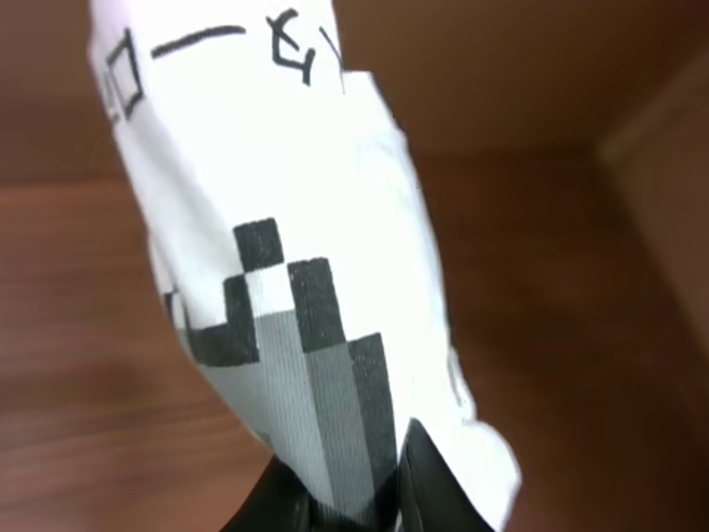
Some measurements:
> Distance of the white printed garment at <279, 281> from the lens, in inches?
2.6 in or so.
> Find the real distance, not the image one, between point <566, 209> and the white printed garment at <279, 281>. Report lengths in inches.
Just about 22.3 in.
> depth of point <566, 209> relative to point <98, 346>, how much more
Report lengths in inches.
Estimated 6.7 in.
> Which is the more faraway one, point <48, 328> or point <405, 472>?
Point <48, 328> sits farther back.
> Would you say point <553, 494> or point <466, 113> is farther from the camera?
My answer is point <466, 113>.
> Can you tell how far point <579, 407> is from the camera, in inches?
It's about 17.7 in away.
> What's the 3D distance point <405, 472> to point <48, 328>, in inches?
The distance is about 16.2 in.
